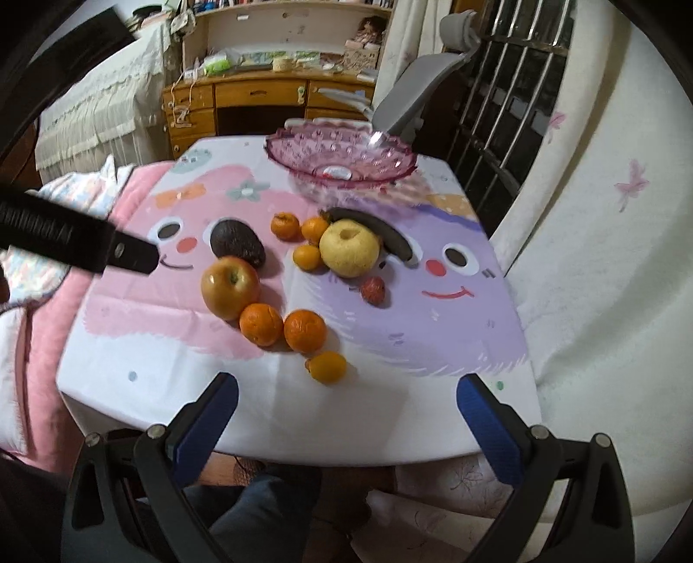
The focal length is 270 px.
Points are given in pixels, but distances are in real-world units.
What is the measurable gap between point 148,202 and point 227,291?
0.340m

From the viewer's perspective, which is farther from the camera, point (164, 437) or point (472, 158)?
point (472, 158)

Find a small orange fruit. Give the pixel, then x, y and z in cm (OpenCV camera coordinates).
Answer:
(328, 367), at (-1.8, 6.5, 24.3)

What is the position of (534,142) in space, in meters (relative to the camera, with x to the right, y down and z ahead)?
(0.419, -0.350, 0.407)

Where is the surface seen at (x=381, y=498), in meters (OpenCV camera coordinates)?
(0.101, 0.596, 0.623)

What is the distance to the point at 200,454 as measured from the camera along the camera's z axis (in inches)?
2.98

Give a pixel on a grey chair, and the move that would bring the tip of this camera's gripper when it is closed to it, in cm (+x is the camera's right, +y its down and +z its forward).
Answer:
[416,95], offset (18.5, -58.7, 41.9)

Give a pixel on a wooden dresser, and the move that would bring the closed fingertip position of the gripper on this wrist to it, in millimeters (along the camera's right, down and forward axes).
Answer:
(260, 100), offset (-432, -1015, 858)

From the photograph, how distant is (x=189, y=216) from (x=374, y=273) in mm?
312

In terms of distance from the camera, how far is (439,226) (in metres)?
0.429

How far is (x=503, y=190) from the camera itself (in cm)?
53.2

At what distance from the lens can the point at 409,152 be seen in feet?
1.461

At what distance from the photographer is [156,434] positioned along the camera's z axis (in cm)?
6.6

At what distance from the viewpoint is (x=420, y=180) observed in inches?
20.28

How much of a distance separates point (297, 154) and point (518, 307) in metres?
0.479

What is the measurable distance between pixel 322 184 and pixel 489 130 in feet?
1.936

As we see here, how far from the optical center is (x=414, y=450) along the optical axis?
0.228m

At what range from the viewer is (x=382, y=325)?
0.304 meters

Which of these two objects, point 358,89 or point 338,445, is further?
point 358,89

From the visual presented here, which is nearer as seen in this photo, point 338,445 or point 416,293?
point 338,445
